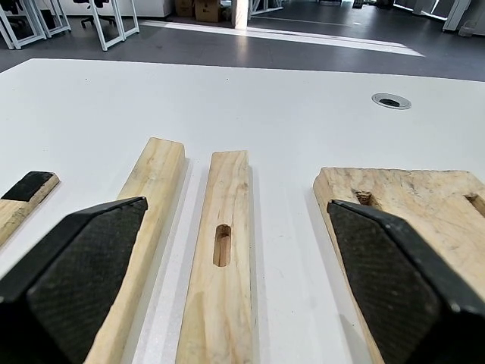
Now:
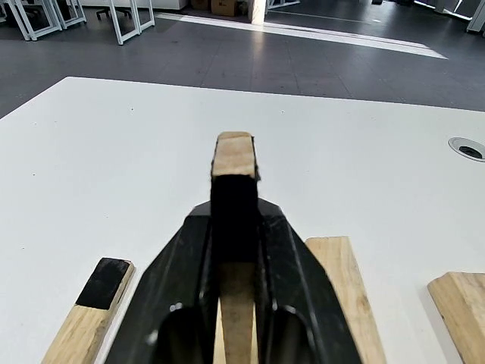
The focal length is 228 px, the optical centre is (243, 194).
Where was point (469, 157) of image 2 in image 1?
[385, 105]
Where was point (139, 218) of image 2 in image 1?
[74, 151]
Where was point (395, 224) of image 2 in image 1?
[303, 151]
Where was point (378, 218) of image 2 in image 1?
[289, 148]
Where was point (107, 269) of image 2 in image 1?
[33, 177]
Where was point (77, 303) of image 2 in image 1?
[3, 198]
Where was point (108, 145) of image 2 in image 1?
[58, 104]
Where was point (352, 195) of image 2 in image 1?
[272, 134]
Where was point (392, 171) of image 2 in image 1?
[314, 118]
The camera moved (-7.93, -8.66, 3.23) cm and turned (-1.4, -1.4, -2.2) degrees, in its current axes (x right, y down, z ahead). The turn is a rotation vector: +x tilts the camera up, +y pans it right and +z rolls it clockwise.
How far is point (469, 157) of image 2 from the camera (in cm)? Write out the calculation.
Same point in image 1: (385, 105)
Lens distortion: small
With the camera's turn undone = (385, 105) rotated by (1.4, 1.4, 2.2) degrees = (398, 103)
Disparity in x = 398 − 469 = -71 px
Pixels from centre = 398 − 243 = 155 px
Depth = (focal length × move right − pixels from centre × move ahead) / disparity = (228 × (-7.93) − 155 × 3.23) / (-71) = (-1808.04 − 500.65) / (-71) = -2308.69 / (-71) = 32.5 cm
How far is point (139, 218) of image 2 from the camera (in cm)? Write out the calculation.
Same point in image 1: (74, 151)
Lens distortion: small
With the camera's turn undone = (74, 151) rotated by (1.4, 1.4, 2.2) degrees = (83, 140)
Disparity in y = 140 − 218 = -78 px
Pixels from centre = 140 − 194 = -54 px
Depth = (focal length × move down − pixels from centre × move ahead) / disparity = (228 × (-8.66) − (-54) × 3.23) / (-78) = (-1974.48 − (-174.42)) / (-78) = -1800.06 / (-78) = 23.1 cm
